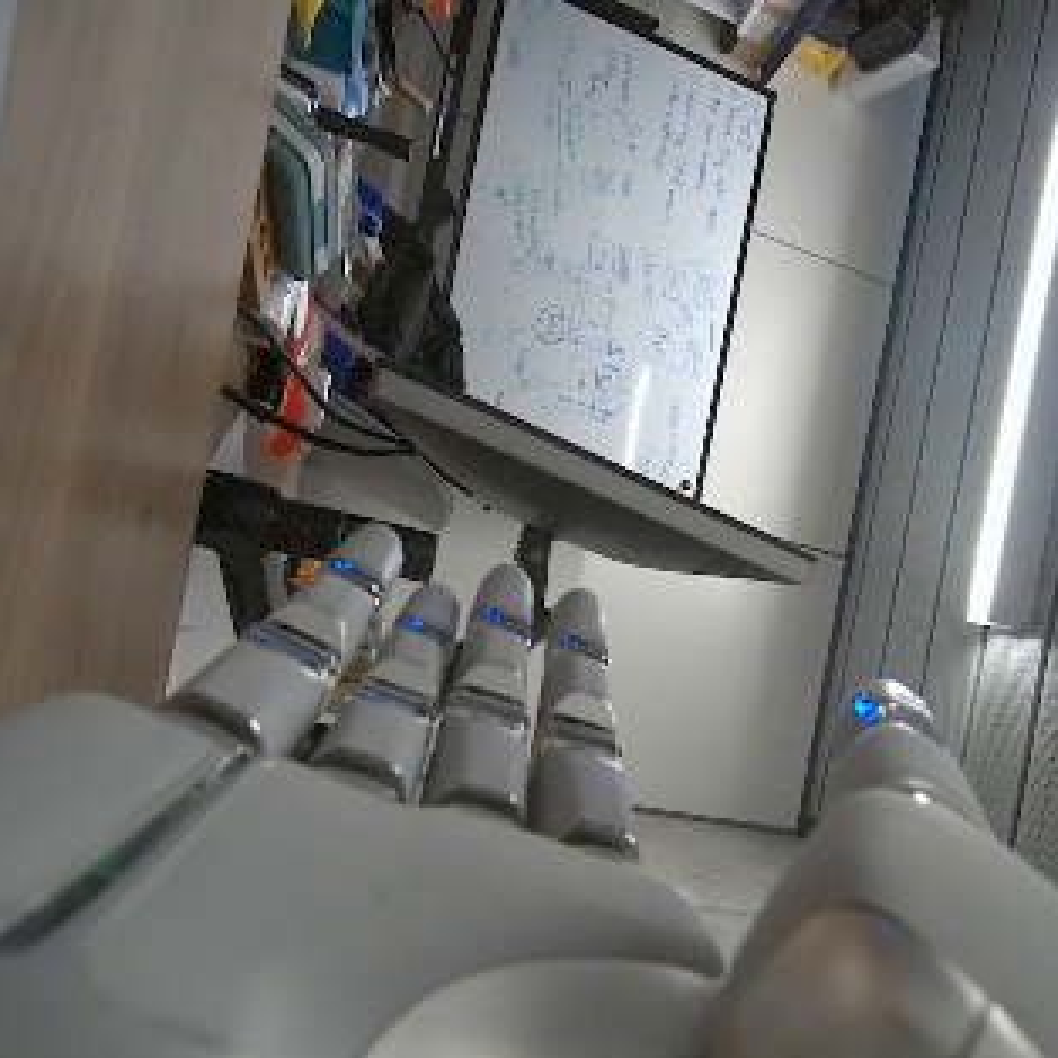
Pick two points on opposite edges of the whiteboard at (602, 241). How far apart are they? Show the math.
Real size ≈ 76.3 cm
Opposite edges: (463, 215), (738, 268)
Apparent size = √((738 − 463)² + (268 − 215)²) = 280 px
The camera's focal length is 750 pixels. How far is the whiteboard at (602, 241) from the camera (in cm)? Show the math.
Distance = focal length × real size / apparent size = 750 × 76.3 / 280 = 204.4 cm
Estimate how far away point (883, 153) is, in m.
2.48
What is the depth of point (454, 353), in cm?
168.6
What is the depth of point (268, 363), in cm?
66.2
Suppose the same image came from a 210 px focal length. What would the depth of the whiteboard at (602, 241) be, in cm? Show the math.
Distance = focal length × real size / apparent size = 210 × 76.3 / 280 = 57.2 cm
